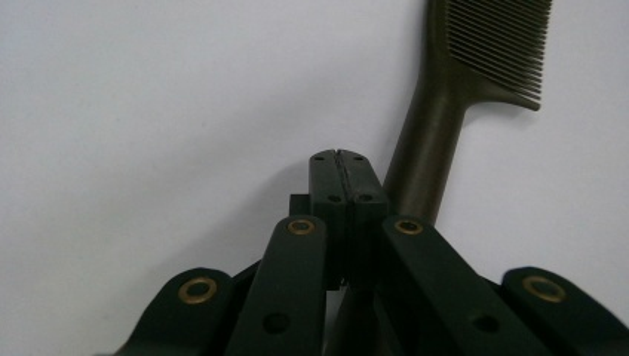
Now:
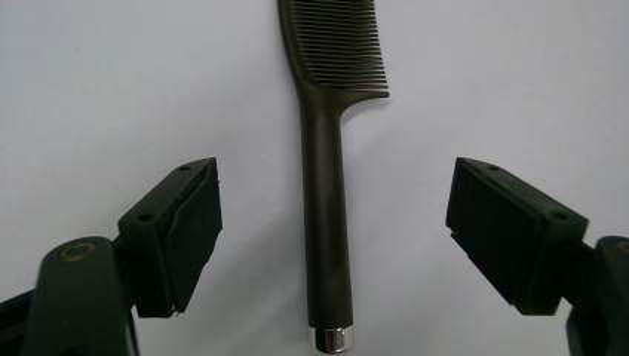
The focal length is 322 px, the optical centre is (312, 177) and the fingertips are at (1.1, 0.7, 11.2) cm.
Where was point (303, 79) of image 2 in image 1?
[436, 46]
